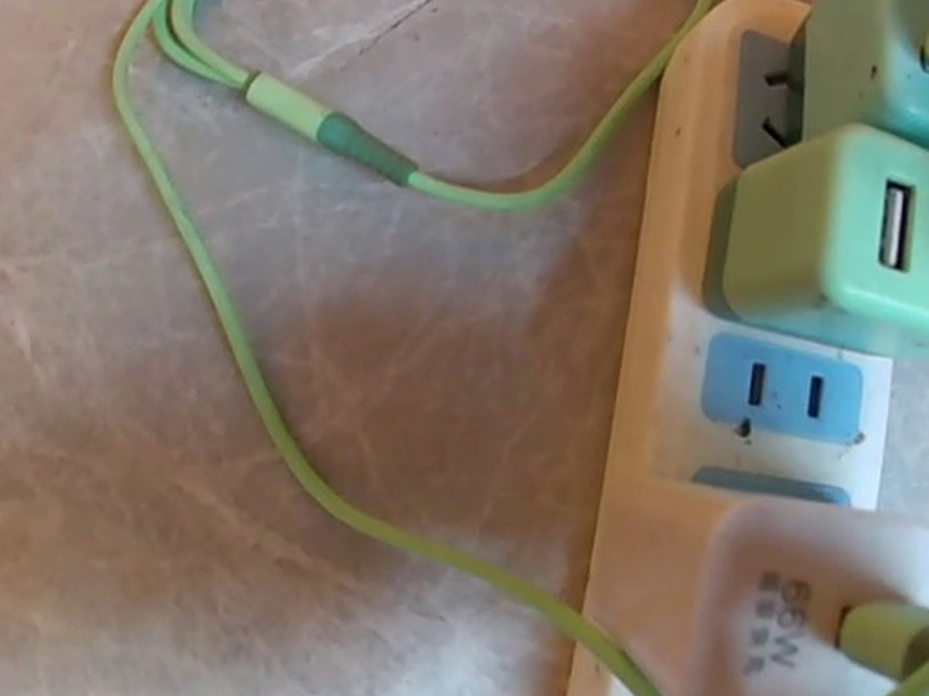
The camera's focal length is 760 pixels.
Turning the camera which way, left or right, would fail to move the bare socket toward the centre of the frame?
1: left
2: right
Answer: 1
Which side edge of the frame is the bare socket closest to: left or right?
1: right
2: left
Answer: 1
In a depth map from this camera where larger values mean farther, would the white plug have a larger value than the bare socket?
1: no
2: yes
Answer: 1
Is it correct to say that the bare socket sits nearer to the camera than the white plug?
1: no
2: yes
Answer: 1
